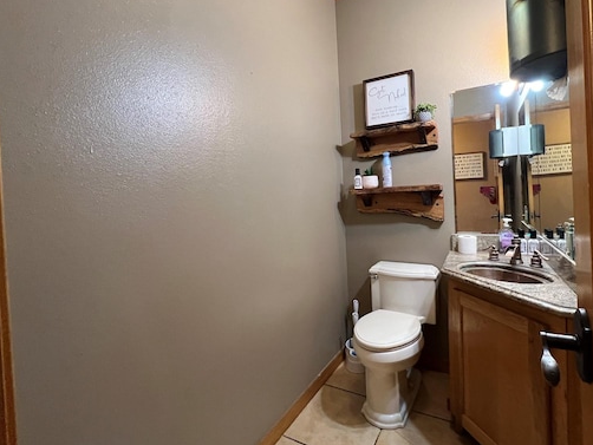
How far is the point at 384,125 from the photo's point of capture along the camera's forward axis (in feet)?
6.42

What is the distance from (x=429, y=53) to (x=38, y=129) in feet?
6.85

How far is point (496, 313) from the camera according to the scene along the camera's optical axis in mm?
1126

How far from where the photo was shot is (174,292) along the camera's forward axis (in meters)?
1.07

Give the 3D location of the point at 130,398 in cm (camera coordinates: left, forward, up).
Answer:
(50, 96, -53)

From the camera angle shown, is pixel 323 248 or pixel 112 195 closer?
pixel 112 195

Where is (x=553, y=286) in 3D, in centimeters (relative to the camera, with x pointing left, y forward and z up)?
(-99, 103, -24)

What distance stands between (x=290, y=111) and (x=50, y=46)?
1093 millimetres

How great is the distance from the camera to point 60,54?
775 mm

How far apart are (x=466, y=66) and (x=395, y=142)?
642 mm

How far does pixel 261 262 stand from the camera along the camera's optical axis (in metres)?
1.45

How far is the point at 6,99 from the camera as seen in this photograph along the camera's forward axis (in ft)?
2.31

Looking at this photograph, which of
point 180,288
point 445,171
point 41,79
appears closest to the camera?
point 41,79

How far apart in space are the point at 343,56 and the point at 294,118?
0.89m

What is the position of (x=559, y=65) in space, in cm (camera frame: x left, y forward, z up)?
(-99, 94, 59)

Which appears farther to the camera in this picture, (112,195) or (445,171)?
(445,171)

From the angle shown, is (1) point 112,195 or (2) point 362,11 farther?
(2) point 362,11

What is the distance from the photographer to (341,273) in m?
2.22

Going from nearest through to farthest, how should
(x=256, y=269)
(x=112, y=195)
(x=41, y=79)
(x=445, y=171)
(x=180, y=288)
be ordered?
(x=41, y=79)
(x=112, y=195)
(x=180, y=288)
(x=256, y=269)
(x=445, y=171)

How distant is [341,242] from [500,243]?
1.05m

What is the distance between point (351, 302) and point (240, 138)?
1.56m

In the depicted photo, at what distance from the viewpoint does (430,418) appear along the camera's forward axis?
5.20 feet

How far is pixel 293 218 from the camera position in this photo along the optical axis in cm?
168
